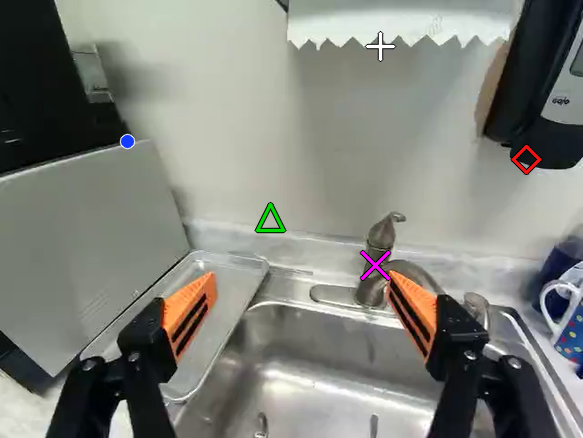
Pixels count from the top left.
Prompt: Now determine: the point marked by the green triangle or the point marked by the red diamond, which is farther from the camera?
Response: the point marked by the green triangle

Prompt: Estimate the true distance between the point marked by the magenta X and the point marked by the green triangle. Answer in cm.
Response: 28.9 centimeters

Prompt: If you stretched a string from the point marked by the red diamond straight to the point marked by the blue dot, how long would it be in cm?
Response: 67.3 centimeters

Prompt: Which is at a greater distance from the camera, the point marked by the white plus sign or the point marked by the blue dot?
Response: the point marked by the blue dot

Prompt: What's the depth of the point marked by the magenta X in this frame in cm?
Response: 40.3 centimeters

